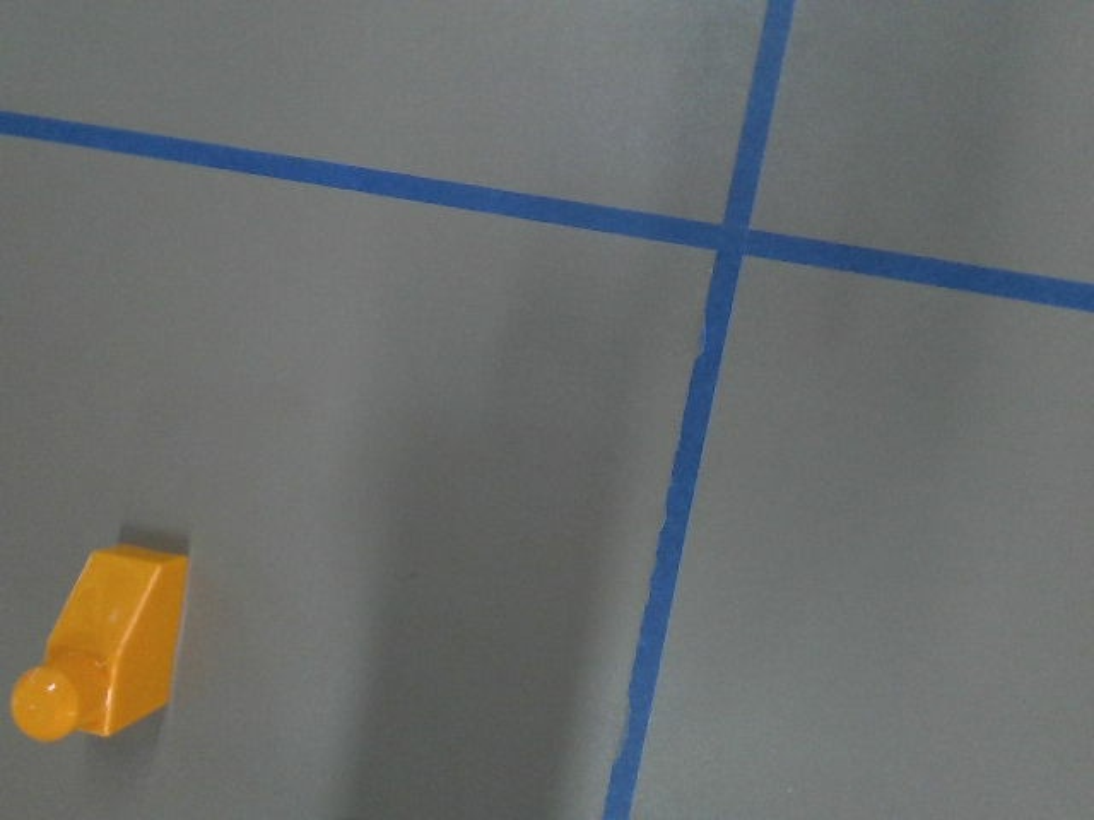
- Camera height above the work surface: 12.2 inches
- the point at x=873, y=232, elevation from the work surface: 0.0 inches
